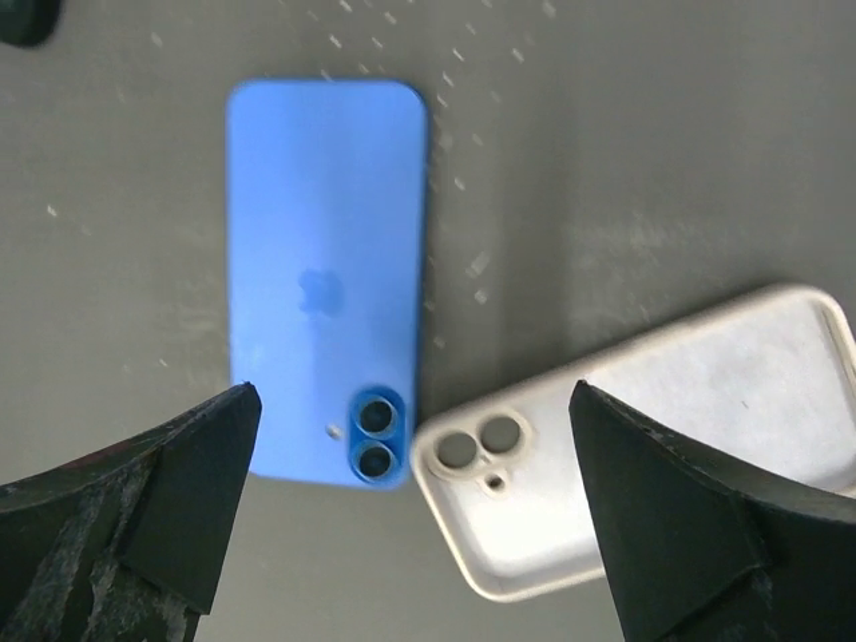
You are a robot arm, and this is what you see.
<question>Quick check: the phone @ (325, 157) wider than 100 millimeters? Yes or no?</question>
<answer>No.</answer>
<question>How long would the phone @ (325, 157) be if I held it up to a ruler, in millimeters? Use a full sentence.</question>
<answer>Along its longest axis, the phone @ (325, 157) measures 145 millimeters.</answer>
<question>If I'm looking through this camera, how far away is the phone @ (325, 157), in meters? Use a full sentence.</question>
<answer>In this image, the depth of the phone @ (325, 157) is roughly 0.179 meters.</answer>
